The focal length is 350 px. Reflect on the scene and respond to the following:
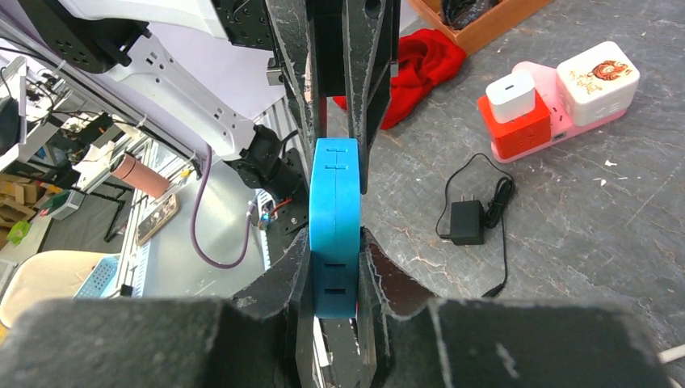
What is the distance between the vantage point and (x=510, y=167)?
448 millimetres

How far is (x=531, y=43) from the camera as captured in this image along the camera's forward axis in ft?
1.744

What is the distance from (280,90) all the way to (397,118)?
1.297 feet

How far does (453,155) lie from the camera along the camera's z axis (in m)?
0.505

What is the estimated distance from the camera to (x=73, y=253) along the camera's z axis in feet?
4.784

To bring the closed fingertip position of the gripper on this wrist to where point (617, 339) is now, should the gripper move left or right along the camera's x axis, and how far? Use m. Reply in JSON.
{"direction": "right", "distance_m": 0.028}

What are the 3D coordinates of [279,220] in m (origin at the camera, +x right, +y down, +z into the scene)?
(-0.109, 0.045, 0.624)

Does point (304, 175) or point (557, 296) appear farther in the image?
point (304, 175)

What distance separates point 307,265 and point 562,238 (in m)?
0.369

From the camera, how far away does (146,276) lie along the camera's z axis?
0.788m

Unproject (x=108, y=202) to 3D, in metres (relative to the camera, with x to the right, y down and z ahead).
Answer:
(-2.260, 0.071, 3.373)

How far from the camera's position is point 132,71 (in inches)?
16.37

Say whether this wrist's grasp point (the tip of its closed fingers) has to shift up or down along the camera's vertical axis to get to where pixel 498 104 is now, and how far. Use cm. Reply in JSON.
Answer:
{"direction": "up", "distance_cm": 10.8}

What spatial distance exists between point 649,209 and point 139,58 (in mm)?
580

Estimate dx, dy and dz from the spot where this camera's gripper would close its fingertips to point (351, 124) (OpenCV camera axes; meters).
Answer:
(0.006, -0.049, 0.007)

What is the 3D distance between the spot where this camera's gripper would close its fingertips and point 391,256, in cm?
34.1

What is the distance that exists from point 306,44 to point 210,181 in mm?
763

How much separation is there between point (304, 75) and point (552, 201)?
0.359 meters

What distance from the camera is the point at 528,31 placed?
547mm

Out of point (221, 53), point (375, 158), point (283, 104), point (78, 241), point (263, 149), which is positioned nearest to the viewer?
point (263, 149)

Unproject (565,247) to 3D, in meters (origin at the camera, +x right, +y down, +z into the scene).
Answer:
(0.238, 0.056, 0.367)

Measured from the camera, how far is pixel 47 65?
1.932 ft

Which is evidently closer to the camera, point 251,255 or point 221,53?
point 251,255

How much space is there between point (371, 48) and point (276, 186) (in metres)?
0.475

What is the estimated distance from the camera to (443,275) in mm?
424

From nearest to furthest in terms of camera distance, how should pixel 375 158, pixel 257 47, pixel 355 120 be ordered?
pixel 355 120 < pixel 257 47 < pixel 375 158

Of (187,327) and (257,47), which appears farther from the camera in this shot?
(257,47)
